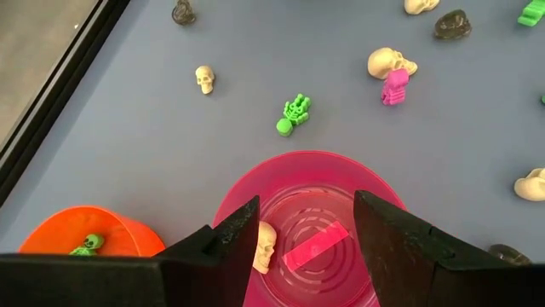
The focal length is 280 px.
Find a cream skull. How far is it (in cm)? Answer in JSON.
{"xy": [387, 60], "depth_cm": 19.6}
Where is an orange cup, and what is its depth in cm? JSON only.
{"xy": [134, 241], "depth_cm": 18.2}
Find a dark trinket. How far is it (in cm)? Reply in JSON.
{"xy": [453, 26], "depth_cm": 19.6}
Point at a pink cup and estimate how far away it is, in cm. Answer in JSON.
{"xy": [300, 170], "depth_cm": 18.6}
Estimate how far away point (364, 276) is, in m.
0.181
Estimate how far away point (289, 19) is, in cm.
24.8
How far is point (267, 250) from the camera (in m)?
0.186
